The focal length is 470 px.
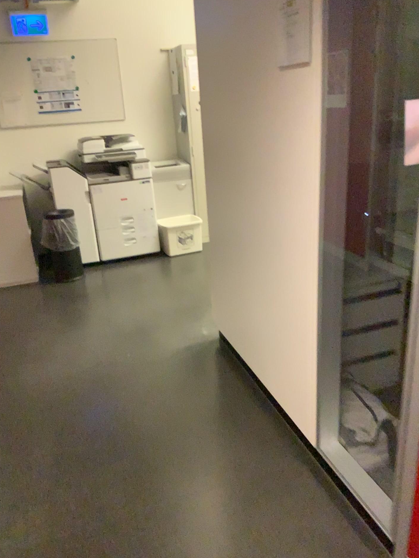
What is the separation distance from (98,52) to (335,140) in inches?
154

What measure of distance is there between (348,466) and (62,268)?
3183mm

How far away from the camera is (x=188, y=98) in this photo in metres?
4.53

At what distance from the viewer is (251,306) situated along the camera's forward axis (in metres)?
2.31

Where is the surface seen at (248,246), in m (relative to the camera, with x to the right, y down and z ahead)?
(0.18, -0.15, 2.21)

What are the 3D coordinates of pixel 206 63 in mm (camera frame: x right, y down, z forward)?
(-13, -1055, 2303)

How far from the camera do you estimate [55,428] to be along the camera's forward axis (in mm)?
2262

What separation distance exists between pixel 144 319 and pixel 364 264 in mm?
1709

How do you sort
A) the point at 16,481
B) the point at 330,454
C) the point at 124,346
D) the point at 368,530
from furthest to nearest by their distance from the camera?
the point at 124,346, the point at 16,481, the point at 330,454, the point at 368,530

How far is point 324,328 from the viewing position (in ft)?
5.59

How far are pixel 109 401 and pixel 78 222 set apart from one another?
7.64ft

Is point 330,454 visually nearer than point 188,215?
Yes

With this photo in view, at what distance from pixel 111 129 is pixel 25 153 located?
88cm

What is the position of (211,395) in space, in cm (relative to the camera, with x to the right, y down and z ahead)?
(1, 60, 245)

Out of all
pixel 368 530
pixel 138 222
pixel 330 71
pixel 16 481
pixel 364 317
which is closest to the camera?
pixel 330 71

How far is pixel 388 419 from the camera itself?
205cm

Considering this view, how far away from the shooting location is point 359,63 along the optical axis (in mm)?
2513

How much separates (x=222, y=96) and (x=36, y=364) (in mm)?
1875

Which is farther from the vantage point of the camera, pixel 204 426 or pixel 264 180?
pixel 204 426

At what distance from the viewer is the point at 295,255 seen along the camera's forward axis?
5.83ft

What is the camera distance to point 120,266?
445 centimetres

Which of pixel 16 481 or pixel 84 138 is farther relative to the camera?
pixel 84 138

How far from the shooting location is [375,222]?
227 cm
